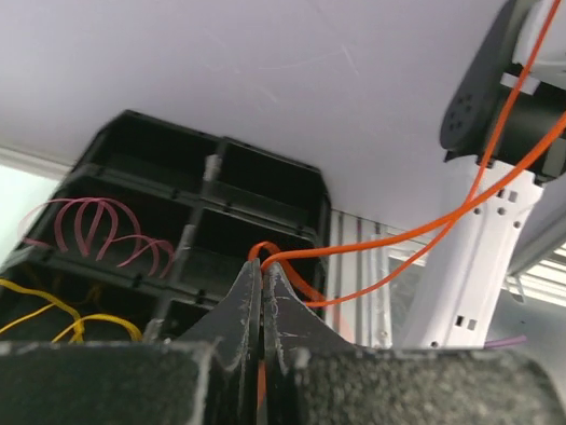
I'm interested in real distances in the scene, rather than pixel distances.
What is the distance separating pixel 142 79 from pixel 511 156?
41.5cm

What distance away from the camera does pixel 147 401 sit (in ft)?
0.103

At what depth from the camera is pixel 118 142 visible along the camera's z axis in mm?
582

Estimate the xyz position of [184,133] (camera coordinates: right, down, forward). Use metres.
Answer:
(-0.131, -0.105, 0.557)

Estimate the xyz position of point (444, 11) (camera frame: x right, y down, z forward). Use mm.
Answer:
(158, -197, 420)

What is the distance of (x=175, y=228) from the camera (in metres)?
0.504

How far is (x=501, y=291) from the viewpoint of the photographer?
2.078 feet

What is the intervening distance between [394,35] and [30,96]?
469 mm

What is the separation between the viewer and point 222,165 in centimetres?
58.4

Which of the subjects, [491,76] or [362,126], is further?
[362,126]

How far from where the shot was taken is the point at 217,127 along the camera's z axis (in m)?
0.559

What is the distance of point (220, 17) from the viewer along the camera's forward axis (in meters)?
0.452

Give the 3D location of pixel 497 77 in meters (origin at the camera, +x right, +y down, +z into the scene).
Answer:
(0.161, -0.101, 0.323)

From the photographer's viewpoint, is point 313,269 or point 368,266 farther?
point 368,266

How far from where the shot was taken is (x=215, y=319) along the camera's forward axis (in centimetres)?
9.5

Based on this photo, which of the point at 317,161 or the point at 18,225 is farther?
the point at 317,161

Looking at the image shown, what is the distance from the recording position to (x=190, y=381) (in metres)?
0.033

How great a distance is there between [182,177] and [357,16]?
312mm

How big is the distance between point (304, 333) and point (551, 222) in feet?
2.063

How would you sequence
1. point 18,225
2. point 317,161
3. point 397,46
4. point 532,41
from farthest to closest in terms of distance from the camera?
point 317,161, point 18,225, point 397,46, point 532,41

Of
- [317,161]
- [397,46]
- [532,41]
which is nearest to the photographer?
[532,41]

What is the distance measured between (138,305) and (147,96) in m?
0.272
